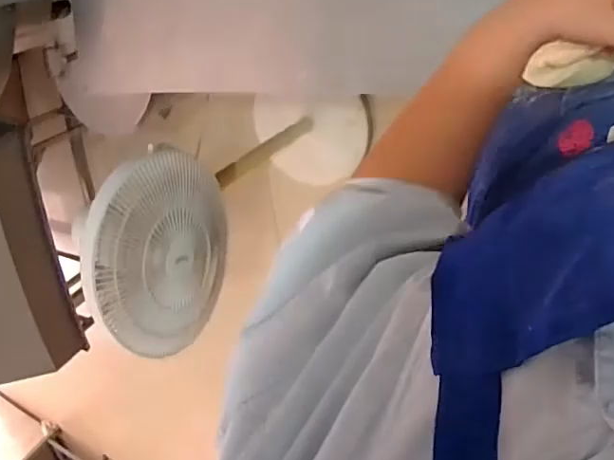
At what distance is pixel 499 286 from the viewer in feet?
0.769

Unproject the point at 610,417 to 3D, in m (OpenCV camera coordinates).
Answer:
(0.095, 0.067, 0.172)

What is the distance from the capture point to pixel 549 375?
20.2 cm

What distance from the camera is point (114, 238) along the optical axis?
867 mm

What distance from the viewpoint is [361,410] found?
0.241 metres

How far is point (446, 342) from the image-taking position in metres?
0.228

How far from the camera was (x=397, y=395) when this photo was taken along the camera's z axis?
0.783 feet

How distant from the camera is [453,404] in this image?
0.202 meters

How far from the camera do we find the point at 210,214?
103.6cm

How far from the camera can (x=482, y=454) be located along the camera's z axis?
0.621 feet
